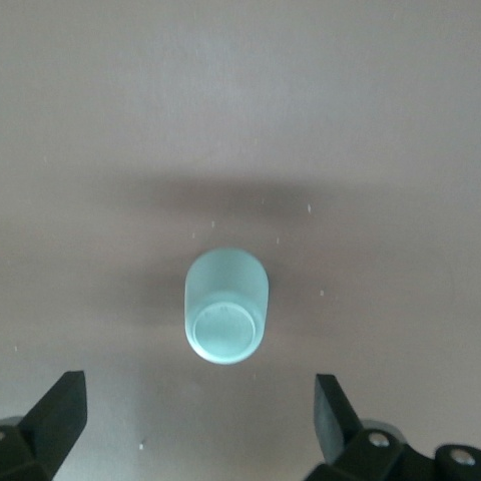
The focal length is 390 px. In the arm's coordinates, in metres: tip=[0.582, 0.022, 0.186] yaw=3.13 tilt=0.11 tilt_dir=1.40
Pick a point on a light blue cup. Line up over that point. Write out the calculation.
Light blue cup: pixel (225, 281)
Where the gripper would land: (216, 288)
Gap right in the image ≈ 0.007 m
Gap up in the image ≈ 0.001 m
Image right, in the arm's axes = (cos(yaw), sin(yaw)) = (cos(3.13), sin(3.13)) = (-1.000, 0.012)
Image up, in the arm's axes = (-sin(yaw), cos(yaw)) = (-0.012, -1.000)
Move = gap right × image right + gap up × image up = 0.007 × (-1.000, 0.012) + 0.001 × (-0.012, -1.000) = (-0.007, -0.001) m
Target = tip + move = (0.582, 0.022) + (-0.007, -0.001) = (0.575, 0.021) m
Length of the move = √((-0.007)² + (-0.001)²) = 0.007 m
Lined up already (within 0.02 m)? 0.007 < 0.02, so yes
